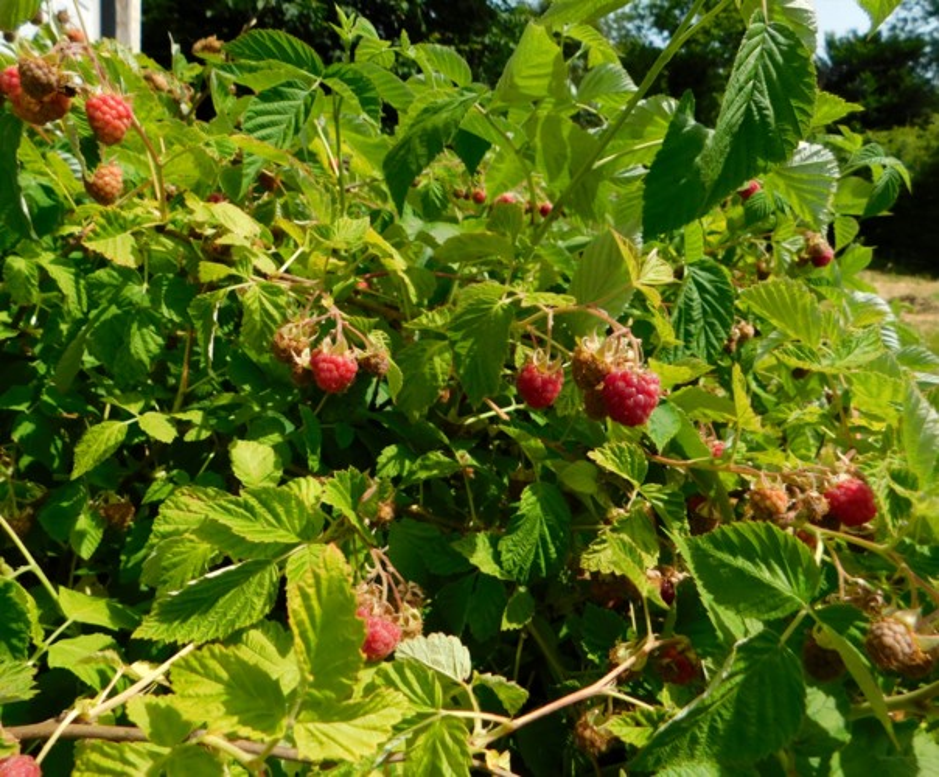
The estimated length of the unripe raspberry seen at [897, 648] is 2.3 centimeters.
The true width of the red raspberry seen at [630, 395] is 2.1 centimeters.
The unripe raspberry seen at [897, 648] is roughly 1.5 centimeters across.
